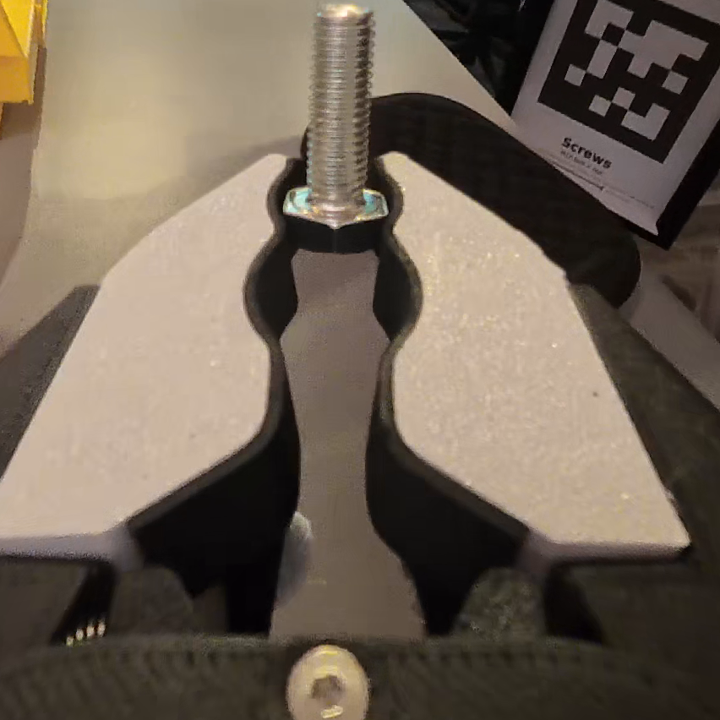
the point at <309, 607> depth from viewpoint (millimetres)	223
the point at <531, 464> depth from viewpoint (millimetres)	74
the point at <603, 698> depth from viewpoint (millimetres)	56
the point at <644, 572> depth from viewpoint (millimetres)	67
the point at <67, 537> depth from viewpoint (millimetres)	67
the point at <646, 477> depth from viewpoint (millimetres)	74
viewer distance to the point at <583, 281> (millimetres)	320
